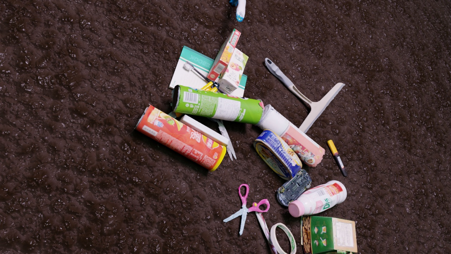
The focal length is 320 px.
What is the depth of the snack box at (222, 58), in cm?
90.3
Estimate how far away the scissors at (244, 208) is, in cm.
81.9
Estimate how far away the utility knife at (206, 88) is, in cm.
84.1
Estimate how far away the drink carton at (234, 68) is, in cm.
92.0
